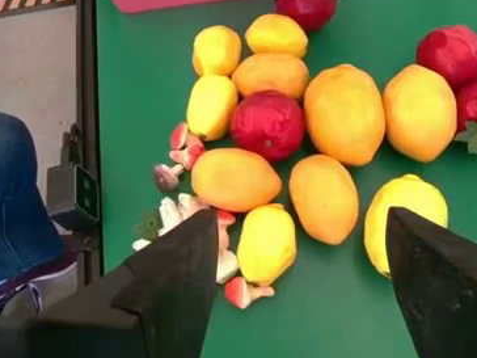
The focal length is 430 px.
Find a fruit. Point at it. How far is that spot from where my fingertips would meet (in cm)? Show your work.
Where the fingertips would meet: pixel (306, 228), depth ≈ 10.9 cm
Fruit: pixel (321, 184), depth ≈ 36.5 cm
Ahead = object depth - fingertip depth = 36.5 - 10.9 = 25.6 cm
Right of the fingertips ≈ 3.8 cm
Down from the fingertips ≈ 0.6 cm
Straight-line distance = √(ahead² + right² + down²) = √(25.6² + 3.8² + 0.6²) = 25.9 cm
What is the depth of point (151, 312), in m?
0.060
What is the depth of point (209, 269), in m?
0.092
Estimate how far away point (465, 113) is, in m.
0.407
